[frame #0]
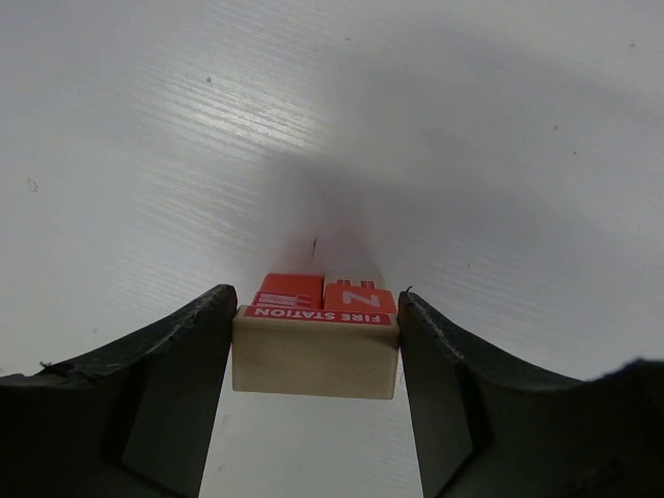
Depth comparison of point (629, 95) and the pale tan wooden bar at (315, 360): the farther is point (629, 95).
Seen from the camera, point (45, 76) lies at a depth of 18 cm.
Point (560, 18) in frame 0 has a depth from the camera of 18 cm.
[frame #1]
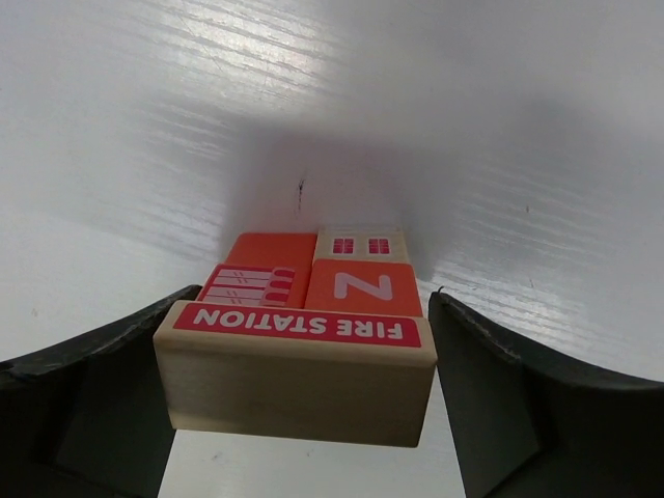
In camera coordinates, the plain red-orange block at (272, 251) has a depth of 14 cm.
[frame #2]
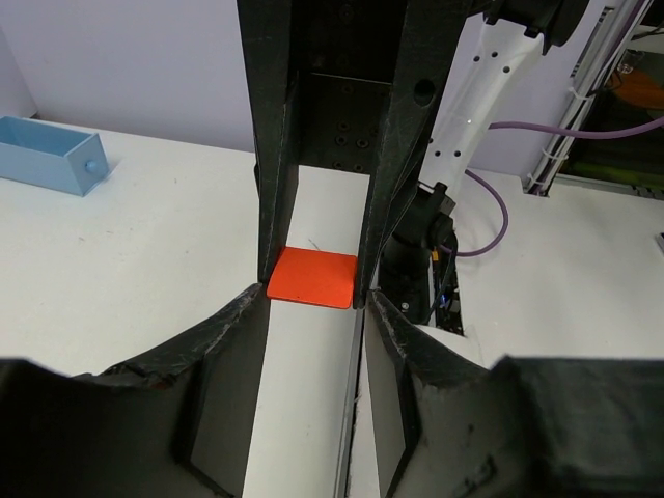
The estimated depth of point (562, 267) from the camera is 63 cm.
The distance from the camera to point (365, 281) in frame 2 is 15 cm.
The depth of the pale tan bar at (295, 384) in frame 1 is 9 cm.
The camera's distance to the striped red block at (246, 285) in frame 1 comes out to 12 cm.
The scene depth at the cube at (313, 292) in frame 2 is 14 cm.
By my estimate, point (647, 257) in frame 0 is 21 cm from the camera.
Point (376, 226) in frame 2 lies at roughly 15 cm from the camera.
